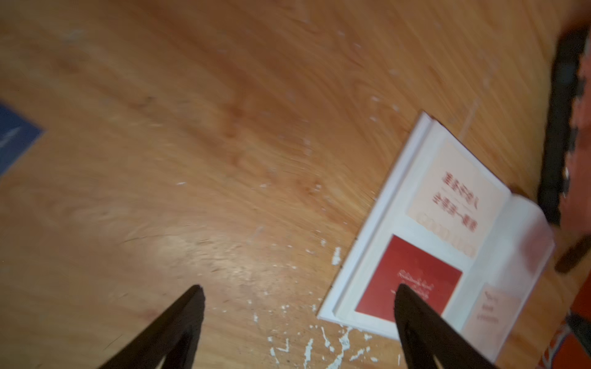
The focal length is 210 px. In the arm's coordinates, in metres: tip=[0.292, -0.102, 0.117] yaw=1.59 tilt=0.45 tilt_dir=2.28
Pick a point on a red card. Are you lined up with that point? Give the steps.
Red card: at (407, 265)
Going straight down, the gripper lands at: (259, 218)
Error right in the image ≈ 0.173 m
Error up in the image ≈ -0.076 m
Image right, in the arm's axes = (cos(yaw), sin(yaw)) = (cos(1.59), sin(1.59)) = (-0.019, 1.000)
Image up, in the arm's axes = (-sin(yaw), cos(yaw)) = (-1.000, -0.019)
Move = error right × image right + error up × image up = 0.173 × (-0.019, 1.000) + (-0.076) × (-1.000, -0.019) = (0.073, 0.174) m
New position = tip + move = (0.292, -0.102) + (0.073, 0.174) = (0.365, 0.072) m
Length of the move = √(0.073² + 0.174²) = 0.189 m
Lined up (within 0.02 m)? 0.189 ≥ 0.02, so no
